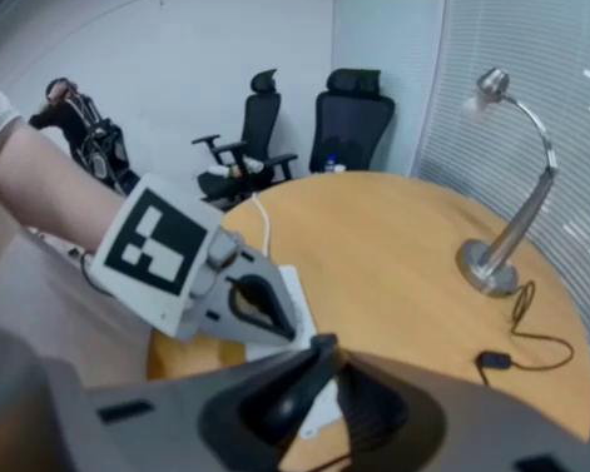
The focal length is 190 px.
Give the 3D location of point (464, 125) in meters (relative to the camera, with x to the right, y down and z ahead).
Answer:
(0.630, -0.460, 0.511)

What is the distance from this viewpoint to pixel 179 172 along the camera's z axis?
5.853 ft

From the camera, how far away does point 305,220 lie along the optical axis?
1.453 ft

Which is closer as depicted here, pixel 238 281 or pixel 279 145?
pixel 238 281

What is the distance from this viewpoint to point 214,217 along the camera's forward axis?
138 millimetres

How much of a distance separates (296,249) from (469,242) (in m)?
0.38

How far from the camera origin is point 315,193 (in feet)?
1.78

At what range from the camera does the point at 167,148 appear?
1.61 metres

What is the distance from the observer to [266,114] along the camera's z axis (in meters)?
1.28

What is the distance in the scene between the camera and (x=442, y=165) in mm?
668

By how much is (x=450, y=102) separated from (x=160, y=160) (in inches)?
87.76

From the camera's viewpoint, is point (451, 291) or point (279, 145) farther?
point (279, 145)

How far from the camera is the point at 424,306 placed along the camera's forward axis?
250 mm

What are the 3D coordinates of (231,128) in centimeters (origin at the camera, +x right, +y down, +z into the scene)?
(-61.0, -100.2, 165.6)

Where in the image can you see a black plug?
(494, 359)

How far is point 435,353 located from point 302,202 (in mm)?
446

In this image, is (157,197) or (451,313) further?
(451,313)

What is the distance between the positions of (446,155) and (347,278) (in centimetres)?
77.6
